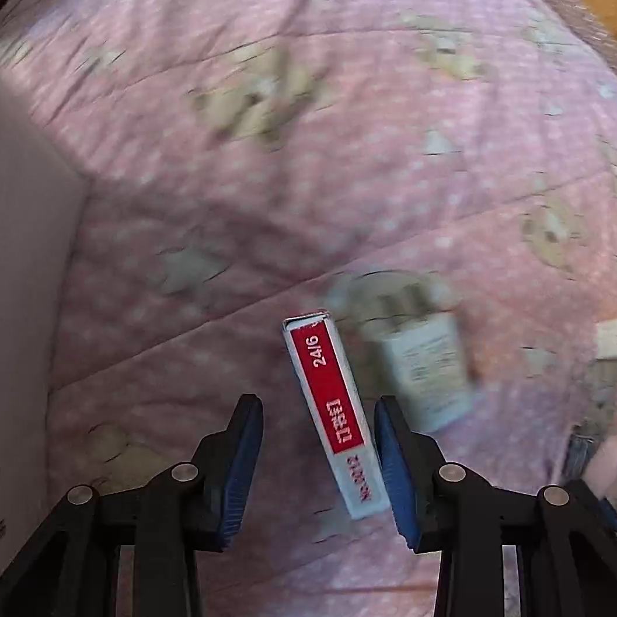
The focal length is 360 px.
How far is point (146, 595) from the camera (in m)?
0.040
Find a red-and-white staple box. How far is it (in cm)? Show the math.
Location: (334, 418)
Opposite edges: (313, 422), (361, 406)
Size in pixels = √((361 − 313)² + (422 − 406)²) = 51 px
Actual size ≈ 1.5 cm
Distance = focal length × actual size / size in pixels = 360 × 1.5 / 51 = 10.6 cm
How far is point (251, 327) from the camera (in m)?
0.135
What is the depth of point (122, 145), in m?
0.125
